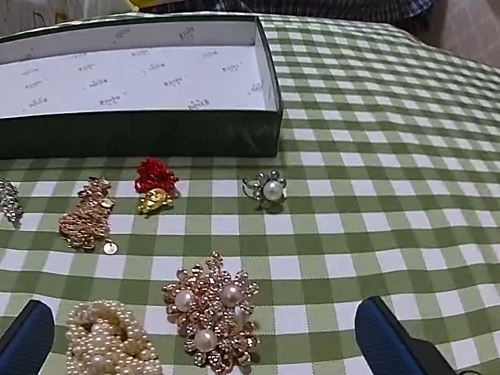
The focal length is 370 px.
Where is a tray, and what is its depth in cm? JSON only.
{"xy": [93, 142], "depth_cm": 23.9}
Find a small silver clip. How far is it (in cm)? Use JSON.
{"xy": [9, 200], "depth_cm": 21.1}
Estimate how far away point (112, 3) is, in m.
0.543
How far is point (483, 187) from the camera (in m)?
0.211
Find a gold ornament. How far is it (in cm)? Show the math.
Position in the image: (87, 215)
Edge pixels: (64, 214), (110, 215)
Apparent span = √((110 - 64)² + (215 - 214)²) = 46 px
Physical span ≈ 2.6 cm
Depth = focal length · physical span / apparent span = 370 · 2.6 / 46 = 20.9 cm
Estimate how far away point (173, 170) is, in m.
0.234
